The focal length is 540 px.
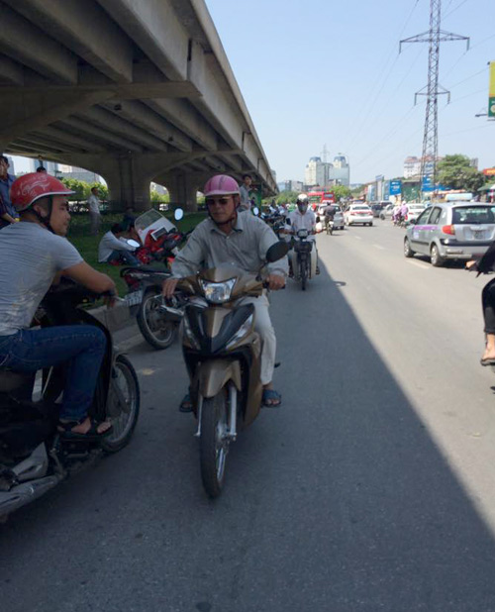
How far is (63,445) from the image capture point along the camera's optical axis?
2.95m

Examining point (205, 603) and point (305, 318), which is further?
point (305, 318)

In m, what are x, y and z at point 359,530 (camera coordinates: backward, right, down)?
(-2.66, 0.56, 1.11)

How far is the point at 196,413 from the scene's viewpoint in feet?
10.3

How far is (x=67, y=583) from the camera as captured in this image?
7.65 ft

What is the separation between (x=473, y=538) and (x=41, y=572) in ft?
6.61

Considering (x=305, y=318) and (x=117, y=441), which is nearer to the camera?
(x=117, y=441)

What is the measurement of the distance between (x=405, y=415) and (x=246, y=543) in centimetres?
197

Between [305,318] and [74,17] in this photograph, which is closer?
[305,318]

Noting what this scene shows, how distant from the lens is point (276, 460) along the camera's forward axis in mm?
3426

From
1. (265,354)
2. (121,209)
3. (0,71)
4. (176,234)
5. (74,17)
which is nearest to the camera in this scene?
(265,354)

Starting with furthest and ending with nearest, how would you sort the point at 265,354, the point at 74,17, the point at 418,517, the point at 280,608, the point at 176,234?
the point at 74,17
the point at 176,234
the point at 265,354
the point at 418,517
the point at 280,608

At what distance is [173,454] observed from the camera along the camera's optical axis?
11.7 ft

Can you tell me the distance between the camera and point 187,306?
3205mm

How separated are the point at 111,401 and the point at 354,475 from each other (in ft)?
5.10

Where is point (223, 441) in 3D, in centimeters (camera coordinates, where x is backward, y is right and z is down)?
(-312, -14, 78)

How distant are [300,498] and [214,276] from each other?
4.39 feet

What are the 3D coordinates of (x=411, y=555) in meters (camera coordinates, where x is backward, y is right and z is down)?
(-2.46, 0.75, 1.14)

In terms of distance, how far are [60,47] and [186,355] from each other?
12.7 m

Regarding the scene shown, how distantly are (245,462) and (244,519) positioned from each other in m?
0.65

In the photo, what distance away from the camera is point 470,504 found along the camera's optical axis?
9.41ft

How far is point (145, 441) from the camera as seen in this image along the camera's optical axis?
377 cm

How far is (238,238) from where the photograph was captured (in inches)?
152
